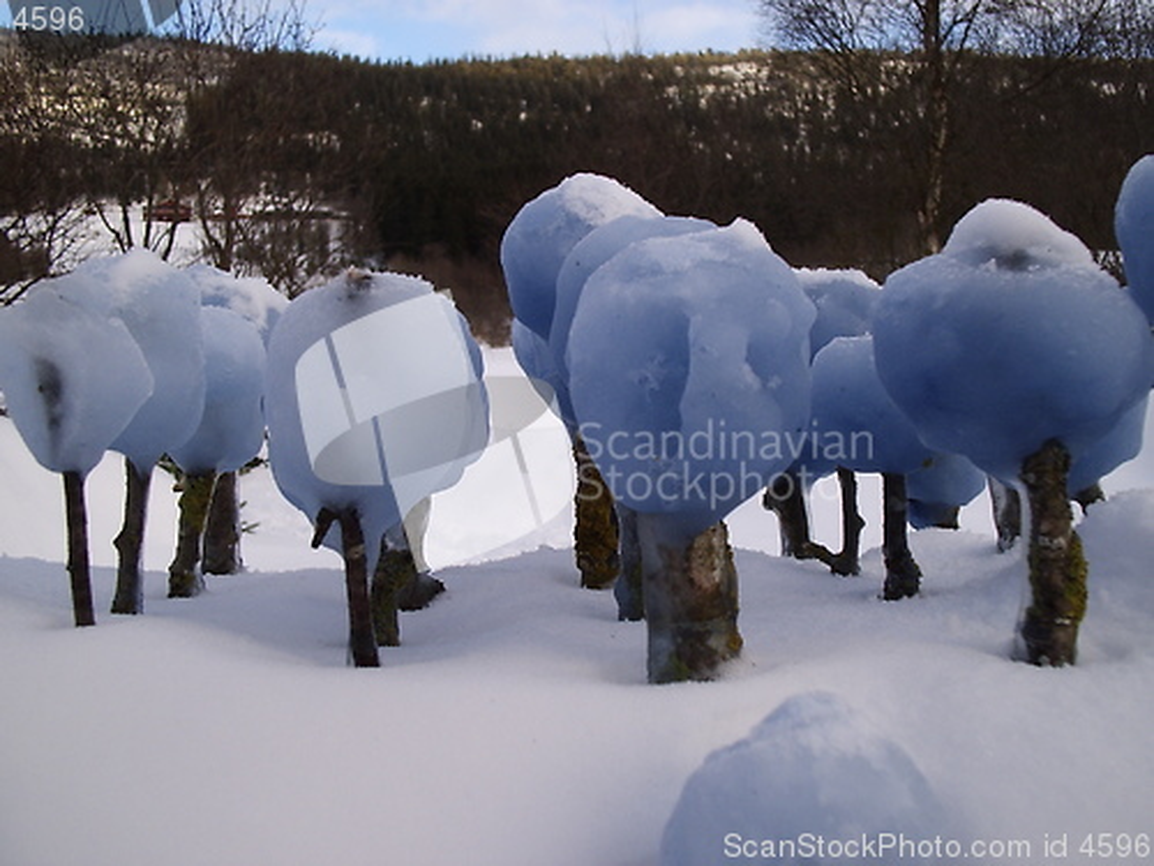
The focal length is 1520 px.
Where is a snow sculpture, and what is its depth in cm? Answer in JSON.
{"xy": [688, 414], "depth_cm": 180.4}
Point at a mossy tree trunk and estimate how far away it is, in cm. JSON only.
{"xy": [1053, 562], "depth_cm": 189.4}
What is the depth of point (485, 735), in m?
1.712
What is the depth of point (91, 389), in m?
2.069
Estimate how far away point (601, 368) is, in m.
1.859
